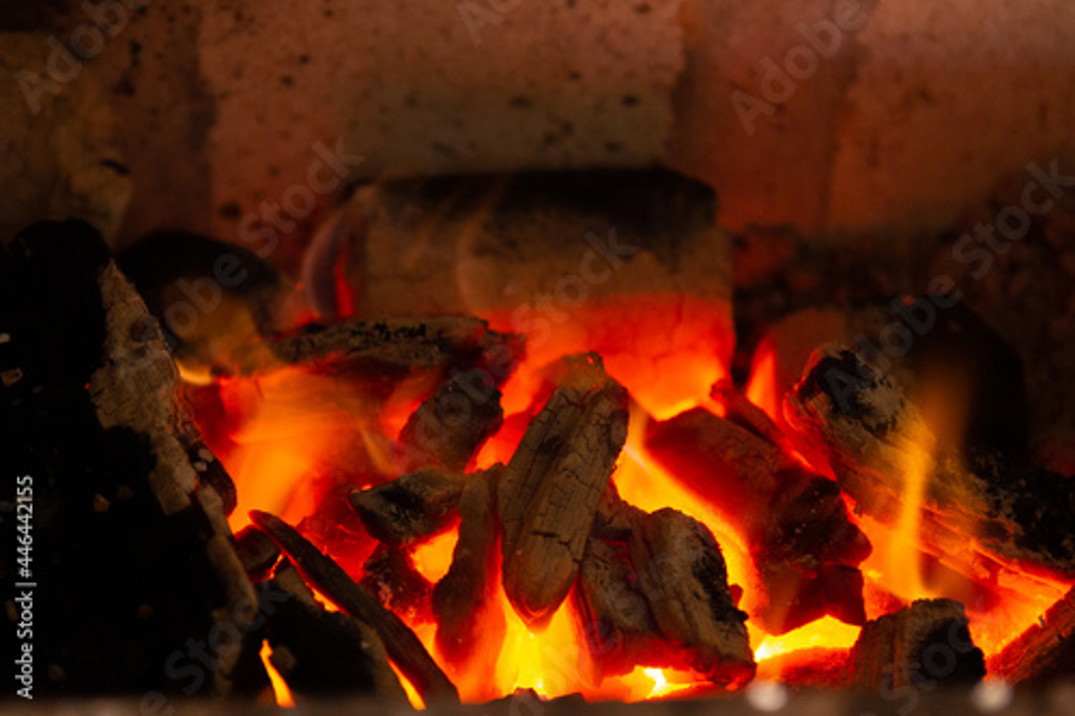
- the firewood log at (555, 265) length: 6.3 inches
